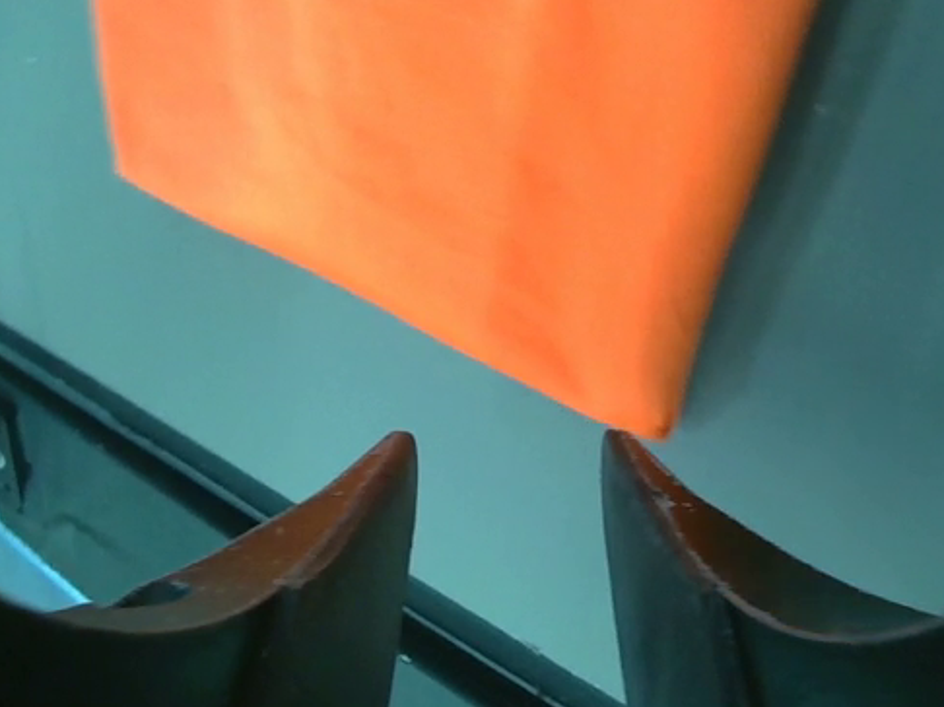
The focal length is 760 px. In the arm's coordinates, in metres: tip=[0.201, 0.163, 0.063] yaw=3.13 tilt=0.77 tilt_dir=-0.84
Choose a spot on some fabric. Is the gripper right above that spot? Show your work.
Fabric: pixel (480, 92)
Spot straight below the gripper: (597, 378)
Gap right in the image ≈ -0.030 m
Gap up in the image ≈ 0.064 m
Image right, in the arm's axes = (cos(yaw), sin(yaw)) = (cos(3.13), sin(3.13)) = (-1.000, 0.012)
Image up, in the arm's axes = (-sin(yaw), cos(yaw)) = (-0.012, -1.000)
Move = gap right × image right + gap up × image up = -0.030 × (-1.000, 0.012) + 0.064 × (-0.012, -1.000) = (0.029, -0.064) m
Target = tip + move = (0.201, 0.163) + (0.029, -0.064) = (0.230, 0.099) m
Distance to move = √(0.029² + (-0.064)²) = 0.070 m
Lined up (within 0.02 m)? 0.070 ≥ 0.02, so no
